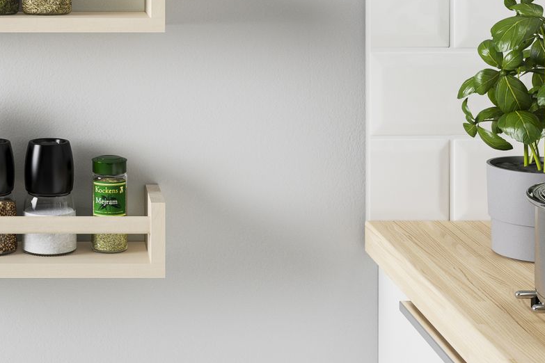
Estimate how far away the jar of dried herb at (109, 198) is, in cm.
145.9
